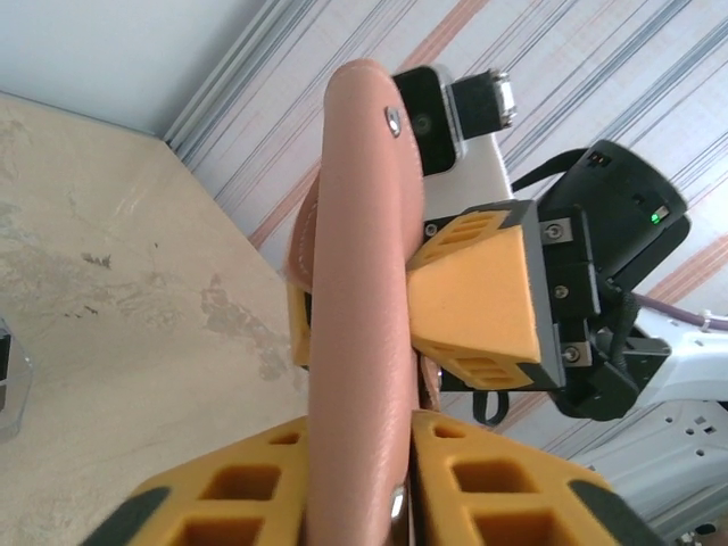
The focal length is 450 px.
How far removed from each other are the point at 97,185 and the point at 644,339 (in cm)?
59.8

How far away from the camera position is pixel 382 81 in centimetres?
9.9

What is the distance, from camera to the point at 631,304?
9.79 inches

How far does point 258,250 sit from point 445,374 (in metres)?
0.713

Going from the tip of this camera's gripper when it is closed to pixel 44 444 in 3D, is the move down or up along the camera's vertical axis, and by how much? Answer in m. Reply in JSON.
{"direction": "down", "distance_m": 0.083}

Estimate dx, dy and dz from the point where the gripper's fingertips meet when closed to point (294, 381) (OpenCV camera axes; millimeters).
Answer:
(-84, 107, 468)

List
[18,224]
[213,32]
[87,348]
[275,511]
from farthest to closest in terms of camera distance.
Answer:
[213,32], [18,224], [87,348], [275,511]

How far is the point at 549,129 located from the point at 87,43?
2.346 ft

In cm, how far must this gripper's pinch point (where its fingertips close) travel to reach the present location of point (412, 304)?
3.0

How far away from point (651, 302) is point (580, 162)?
0.161 meters

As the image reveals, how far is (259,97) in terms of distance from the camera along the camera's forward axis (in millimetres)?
817

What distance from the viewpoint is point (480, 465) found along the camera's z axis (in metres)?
0.071

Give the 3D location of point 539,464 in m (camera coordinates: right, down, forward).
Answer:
(0.028, 0.030, 0.068)

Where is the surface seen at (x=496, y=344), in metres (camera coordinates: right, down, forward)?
(0.032, 0.017, 0.104)

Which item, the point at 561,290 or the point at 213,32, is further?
the point at 213,32

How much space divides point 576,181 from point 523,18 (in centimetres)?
58.9

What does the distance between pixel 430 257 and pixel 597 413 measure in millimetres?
210

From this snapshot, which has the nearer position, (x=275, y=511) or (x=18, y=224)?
(x=275, y=511)

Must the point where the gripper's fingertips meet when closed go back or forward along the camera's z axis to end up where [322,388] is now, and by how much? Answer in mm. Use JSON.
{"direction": "back", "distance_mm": 23}

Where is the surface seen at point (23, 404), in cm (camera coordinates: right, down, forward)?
(-23.3, 9.3, 30.4)

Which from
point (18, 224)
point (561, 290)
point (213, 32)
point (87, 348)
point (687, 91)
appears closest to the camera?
point (561, 290)

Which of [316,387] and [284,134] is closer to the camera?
[316,387]

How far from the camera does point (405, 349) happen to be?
7.5 cm

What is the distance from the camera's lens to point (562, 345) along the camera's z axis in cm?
17.1

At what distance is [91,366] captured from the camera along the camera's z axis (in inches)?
14.31

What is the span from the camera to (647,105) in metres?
0.646

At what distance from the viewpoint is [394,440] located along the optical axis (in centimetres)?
6.8
